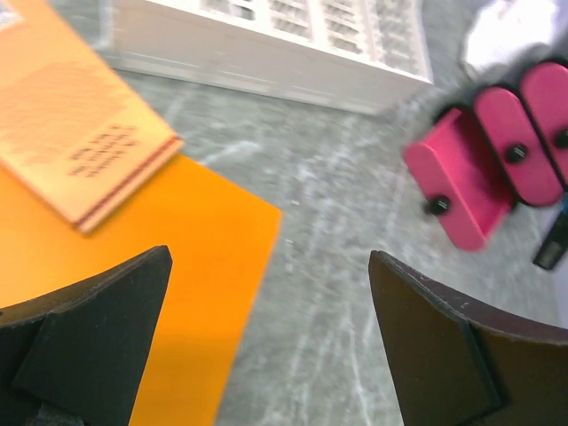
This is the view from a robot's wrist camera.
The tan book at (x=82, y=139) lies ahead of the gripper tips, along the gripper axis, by 12.0 cm.
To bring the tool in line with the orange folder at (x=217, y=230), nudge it left.
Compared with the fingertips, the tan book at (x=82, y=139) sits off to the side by 14.3 cm left.
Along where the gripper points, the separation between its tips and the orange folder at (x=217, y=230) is 11.0 cm.
